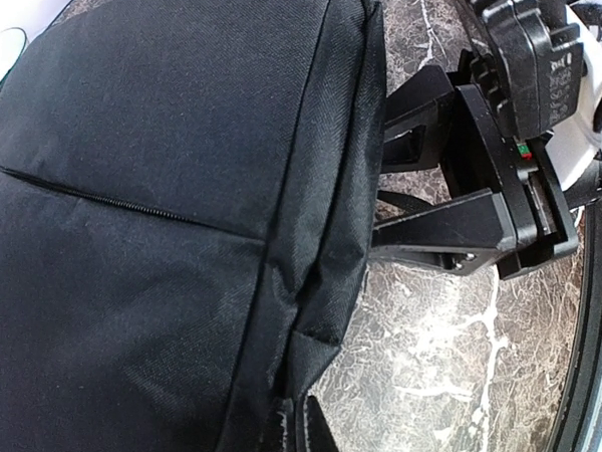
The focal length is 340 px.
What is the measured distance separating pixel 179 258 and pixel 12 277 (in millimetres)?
110

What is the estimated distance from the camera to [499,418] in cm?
23.0

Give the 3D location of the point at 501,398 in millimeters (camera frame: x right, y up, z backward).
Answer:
(172, -146, -235)

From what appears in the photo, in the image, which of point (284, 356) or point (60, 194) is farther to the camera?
point (60, 194)

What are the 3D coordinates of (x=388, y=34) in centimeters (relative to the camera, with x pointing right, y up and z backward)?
(9.9, 21.2, -33.4)

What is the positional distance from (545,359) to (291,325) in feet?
0.944

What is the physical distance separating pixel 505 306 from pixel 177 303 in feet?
0.883

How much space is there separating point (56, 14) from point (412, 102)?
1.696 feet

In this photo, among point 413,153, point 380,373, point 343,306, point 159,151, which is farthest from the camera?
point 380,373

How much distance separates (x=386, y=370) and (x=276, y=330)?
18.2cm

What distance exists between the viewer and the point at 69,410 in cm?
10.8

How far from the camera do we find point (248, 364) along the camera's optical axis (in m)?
0.096

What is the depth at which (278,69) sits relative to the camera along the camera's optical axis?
102mm

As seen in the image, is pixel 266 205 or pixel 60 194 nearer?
pixel 266 205

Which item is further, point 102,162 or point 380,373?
point 380,373

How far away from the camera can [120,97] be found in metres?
0.126

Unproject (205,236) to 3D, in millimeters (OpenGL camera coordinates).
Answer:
(-31, -3, -107)

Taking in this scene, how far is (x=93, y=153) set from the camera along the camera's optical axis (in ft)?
0.408

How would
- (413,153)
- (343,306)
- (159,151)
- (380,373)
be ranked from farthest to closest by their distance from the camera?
(380,373), (413,153), (159,151), (343,306)

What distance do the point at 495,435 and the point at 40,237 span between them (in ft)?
1.148

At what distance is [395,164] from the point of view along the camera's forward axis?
173 millimetres

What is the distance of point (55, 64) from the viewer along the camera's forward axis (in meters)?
0.145

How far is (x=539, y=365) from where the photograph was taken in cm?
24.3
